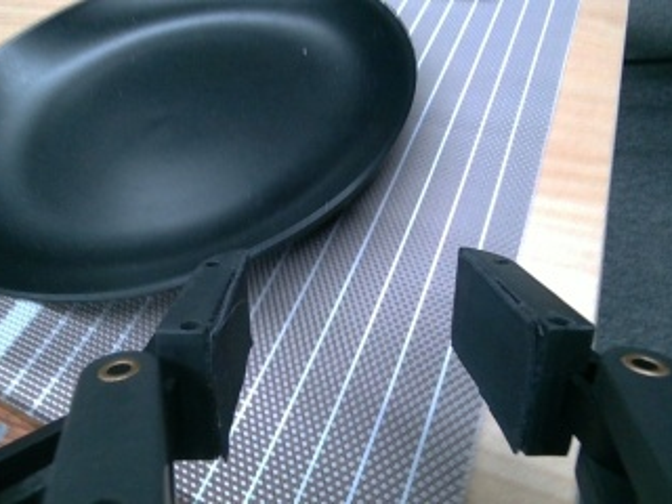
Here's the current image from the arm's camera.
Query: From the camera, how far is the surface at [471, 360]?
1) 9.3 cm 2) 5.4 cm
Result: 1
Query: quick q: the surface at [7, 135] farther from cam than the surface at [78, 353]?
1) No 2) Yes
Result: 2
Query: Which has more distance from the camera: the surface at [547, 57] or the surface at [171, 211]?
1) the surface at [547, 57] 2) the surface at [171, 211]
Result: 1
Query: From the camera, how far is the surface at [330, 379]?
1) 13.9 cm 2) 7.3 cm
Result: 1
